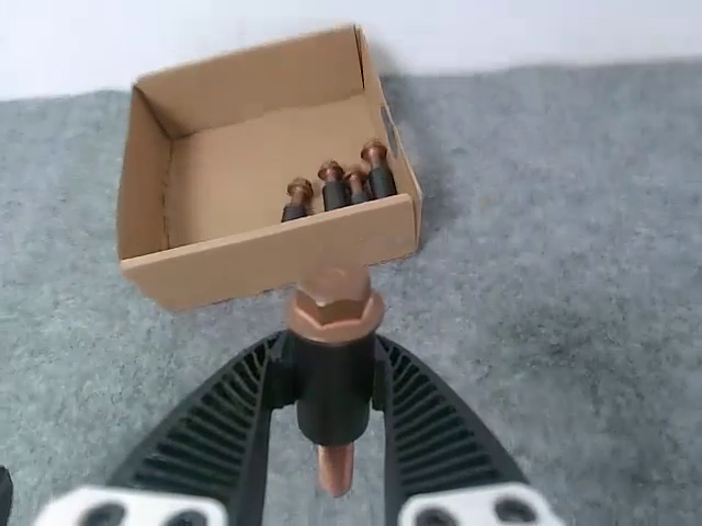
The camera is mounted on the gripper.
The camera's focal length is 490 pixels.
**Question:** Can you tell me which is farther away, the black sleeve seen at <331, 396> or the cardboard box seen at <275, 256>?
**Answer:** the cardboard box

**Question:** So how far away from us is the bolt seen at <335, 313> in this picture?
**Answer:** 4.4 inches

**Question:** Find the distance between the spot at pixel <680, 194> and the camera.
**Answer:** 14.1 inches

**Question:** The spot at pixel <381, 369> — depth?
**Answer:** 4.7 inches

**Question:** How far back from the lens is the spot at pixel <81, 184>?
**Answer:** 17.1 inches

